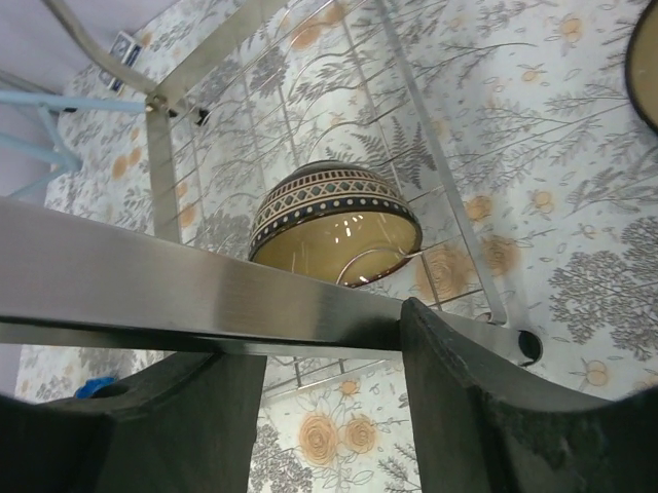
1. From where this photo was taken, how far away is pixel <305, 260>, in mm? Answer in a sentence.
The distance from the camera to pixel <305, 260> comes out to 249 millimeters.
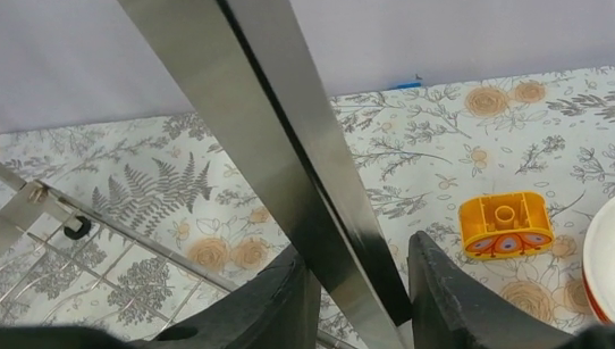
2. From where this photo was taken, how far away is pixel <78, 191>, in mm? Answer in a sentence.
The distance from the camera to pixel <78, 191> comes out to 533 millimeters.
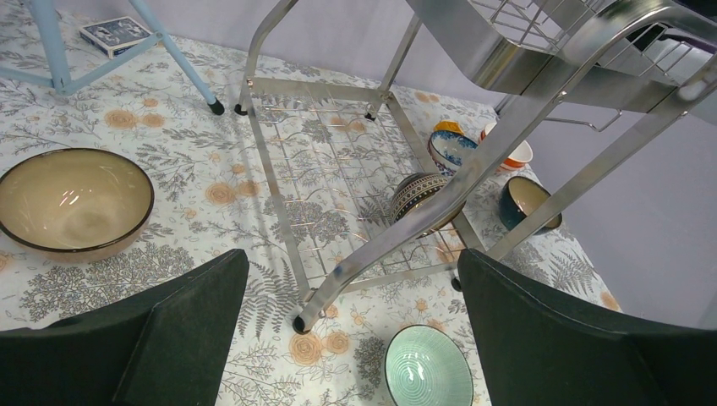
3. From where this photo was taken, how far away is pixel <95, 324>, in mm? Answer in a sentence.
The distance from the camera to pixel <95, 324> comes out to 69 millimeters.
